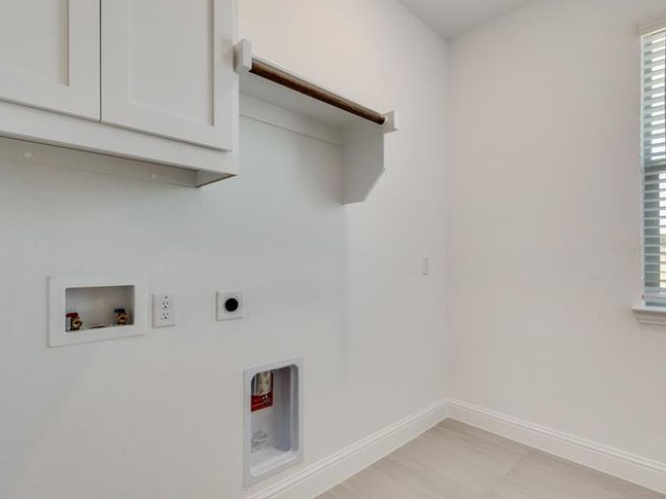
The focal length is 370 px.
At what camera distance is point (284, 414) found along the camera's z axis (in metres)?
1.64

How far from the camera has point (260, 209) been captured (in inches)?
58.6

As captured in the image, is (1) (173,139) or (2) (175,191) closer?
(1) (173,139)

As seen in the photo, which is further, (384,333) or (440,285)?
(440,285)

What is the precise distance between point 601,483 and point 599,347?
2.07 feet

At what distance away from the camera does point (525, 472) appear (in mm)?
1798

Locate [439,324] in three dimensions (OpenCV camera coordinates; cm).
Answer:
(69, 48, 236)

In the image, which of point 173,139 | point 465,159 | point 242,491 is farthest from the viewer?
point 465,159

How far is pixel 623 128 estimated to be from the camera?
1771 mm

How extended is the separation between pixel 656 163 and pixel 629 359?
945 mm

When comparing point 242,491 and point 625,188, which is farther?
point 625,188

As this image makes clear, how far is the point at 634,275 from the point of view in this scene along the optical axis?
1.73 meters

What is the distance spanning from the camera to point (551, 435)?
1980mm

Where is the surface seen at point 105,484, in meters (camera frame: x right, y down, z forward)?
(-0.67, 0.70, 1.13)

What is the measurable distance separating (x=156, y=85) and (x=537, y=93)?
2.00 metres

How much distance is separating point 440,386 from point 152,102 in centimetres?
221

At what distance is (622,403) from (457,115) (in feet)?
6.08

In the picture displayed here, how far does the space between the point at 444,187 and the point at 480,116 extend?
48 cm

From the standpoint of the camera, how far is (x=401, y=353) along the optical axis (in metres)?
2.09

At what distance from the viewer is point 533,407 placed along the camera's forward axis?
6.77 ft

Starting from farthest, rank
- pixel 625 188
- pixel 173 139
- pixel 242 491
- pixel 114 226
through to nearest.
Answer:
pixel 625 188 > pixel 242 491 > pixel 114 226 > pixel 173 139

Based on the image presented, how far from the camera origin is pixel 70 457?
107 centimetres

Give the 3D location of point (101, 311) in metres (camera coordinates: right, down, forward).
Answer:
(-0.70, 0.19, 1.15)
